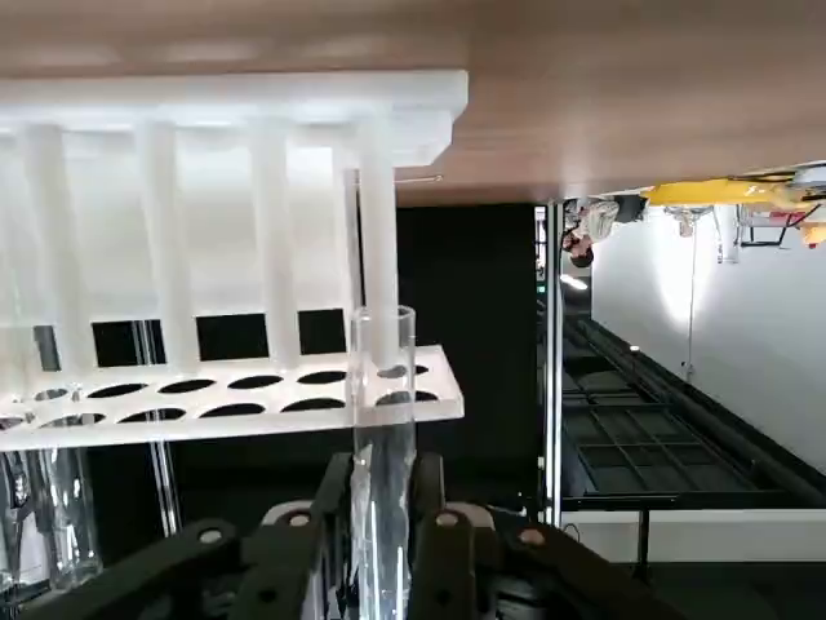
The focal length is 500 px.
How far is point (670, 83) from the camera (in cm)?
13.7
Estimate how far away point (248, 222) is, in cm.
17.6
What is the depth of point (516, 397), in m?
1.423
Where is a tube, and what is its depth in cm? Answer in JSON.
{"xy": [382, 388], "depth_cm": 13.6}
